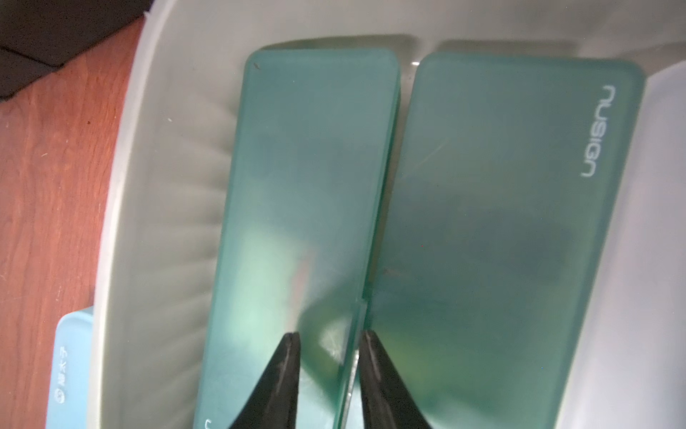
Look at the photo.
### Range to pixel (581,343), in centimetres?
9.5 cm

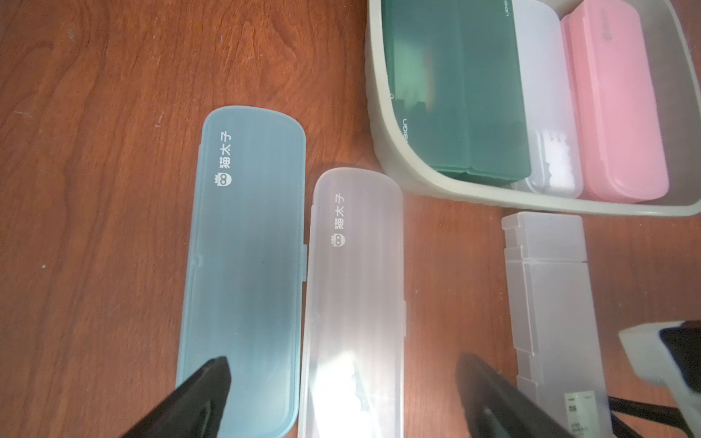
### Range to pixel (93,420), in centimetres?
15.0 cm

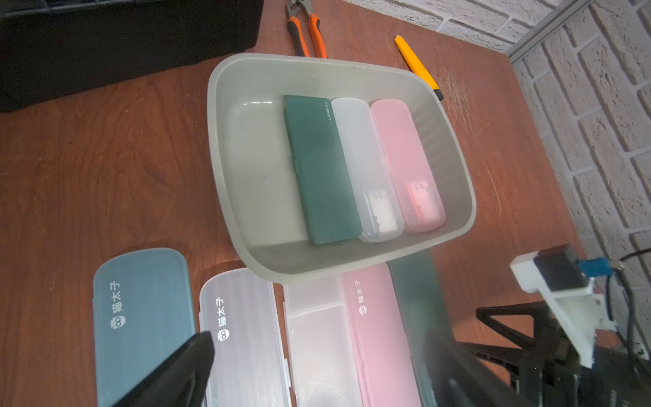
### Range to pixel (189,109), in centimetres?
29.2 cm

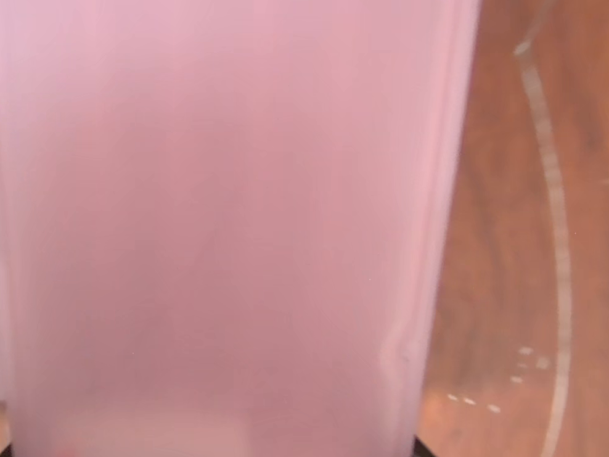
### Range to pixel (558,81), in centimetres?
11.0 cm

